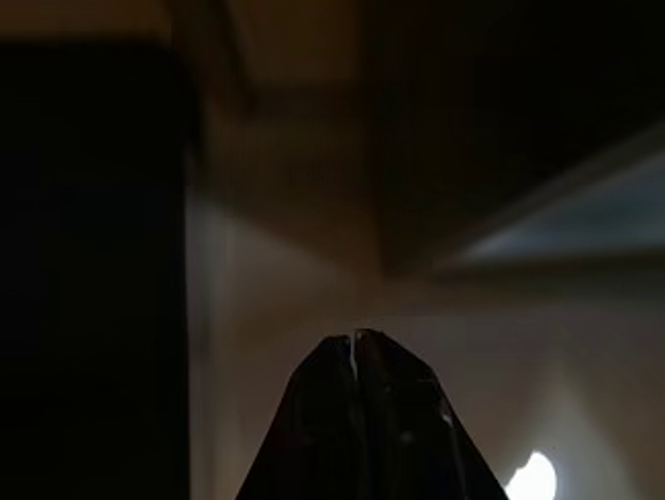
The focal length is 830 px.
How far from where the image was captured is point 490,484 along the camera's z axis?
78 mm

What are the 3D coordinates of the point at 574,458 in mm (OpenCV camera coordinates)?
(178, 154, 610)

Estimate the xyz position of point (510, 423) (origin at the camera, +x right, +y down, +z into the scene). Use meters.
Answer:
(0.133, 0.130, 0.617)

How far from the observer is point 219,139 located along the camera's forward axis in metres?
0.68

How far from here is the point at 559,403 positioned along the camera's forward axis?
2.049 ft

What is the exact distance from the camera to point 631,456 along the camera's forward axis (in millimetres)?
613

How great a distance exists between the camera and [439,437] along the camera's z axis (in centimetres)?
8.2

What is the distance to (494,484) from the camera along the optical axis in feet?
0.26

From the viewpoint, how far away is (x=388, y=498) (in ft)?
0.25

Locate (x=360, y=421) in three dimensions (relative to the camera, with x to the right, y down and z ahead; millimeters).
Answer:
(3, 18, 87)

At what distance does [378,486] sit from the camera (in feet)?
0.26

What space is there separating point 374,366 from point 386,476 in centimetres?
1.7

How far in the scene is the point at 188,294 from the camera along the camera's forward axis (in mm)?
646
